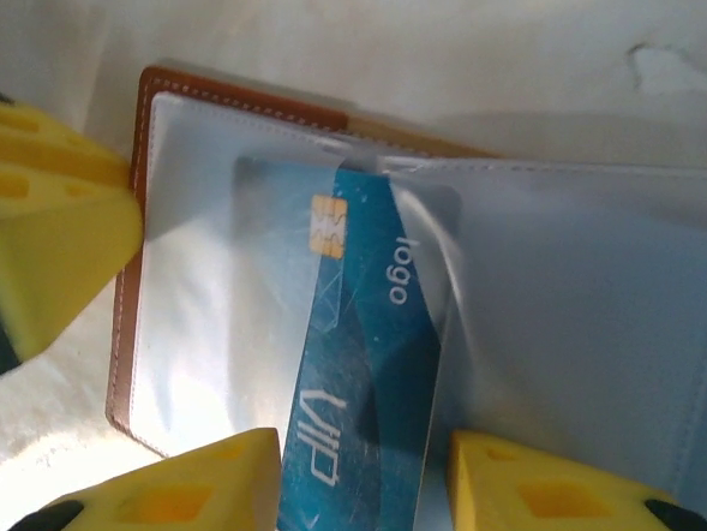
A straight line from the credit card at x=363, y=377 to pixel x=228, y=467 would be 30 mm long.
The credit card at x=363, y=377 lies at roughly 92 mm from the camera.
The distance between the lens and pixel x=228, y=467 is 73 mm.
